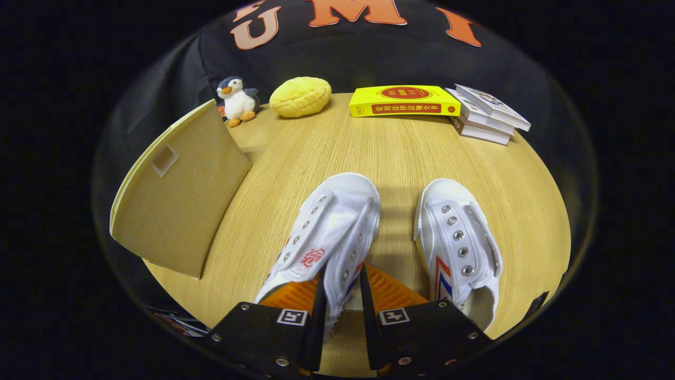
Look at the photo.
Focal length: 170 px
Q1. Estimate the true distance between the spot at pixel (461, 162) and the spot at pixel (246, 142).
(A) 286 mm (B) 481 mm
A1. B

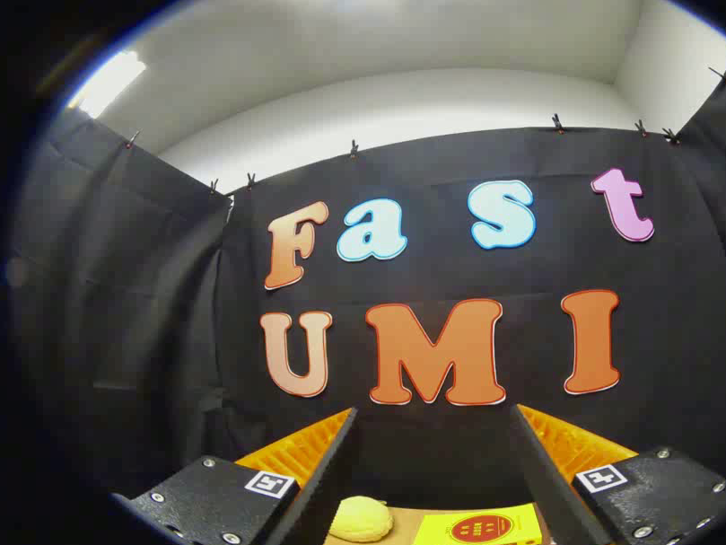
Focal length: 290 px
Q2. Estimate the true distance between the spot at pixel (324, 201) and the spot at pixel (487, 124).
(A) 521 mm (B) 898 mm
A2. B

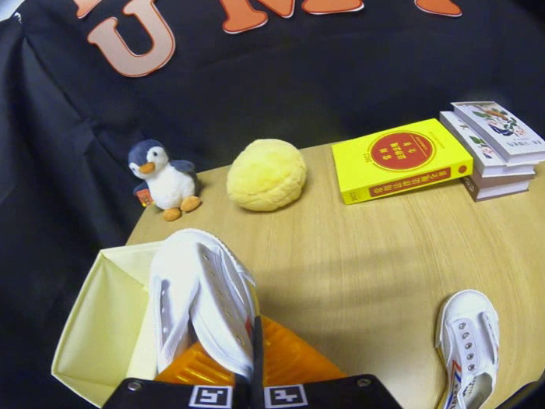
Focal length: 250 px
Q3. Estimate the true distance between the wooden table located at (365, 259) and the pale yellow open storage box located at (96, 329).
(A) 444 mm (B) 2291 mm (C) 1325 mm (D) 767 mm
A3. A

